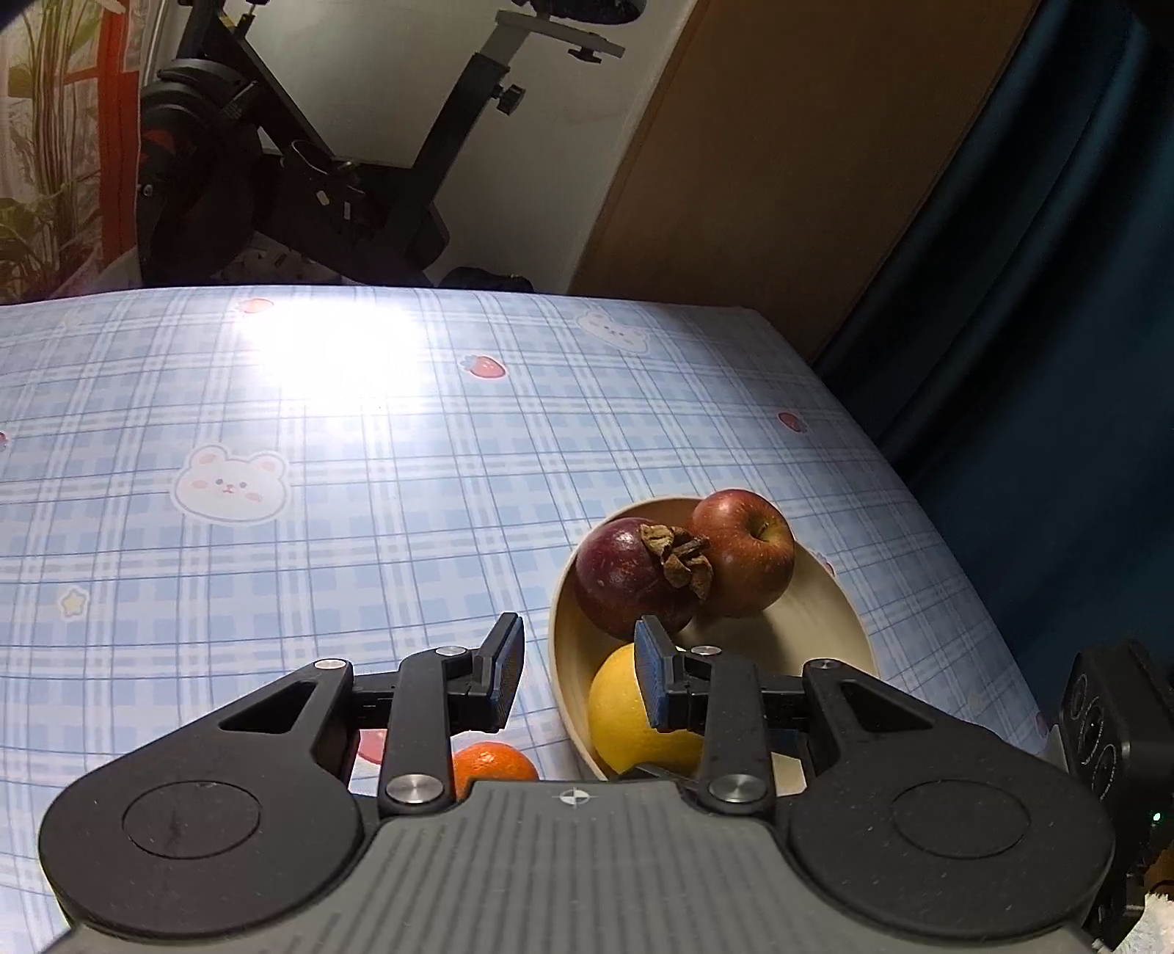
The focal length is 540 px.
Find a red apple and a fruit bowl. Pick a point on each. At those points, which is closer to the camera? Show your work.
Red apple: pixel (752, 544), depth ≈ 24.3 cm
Fruit bowl: pixel (813, 621), depth ≈ 29.1 cm
Comparison: 24.3 < 29.1
Closer: red apple
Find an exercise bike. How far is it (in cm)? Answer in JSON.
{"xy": [210, 187], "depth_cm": 70.3}
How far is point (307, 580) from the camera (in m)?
0.22
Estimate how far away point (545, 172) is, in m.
1.02
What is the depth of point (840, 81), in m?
0.37
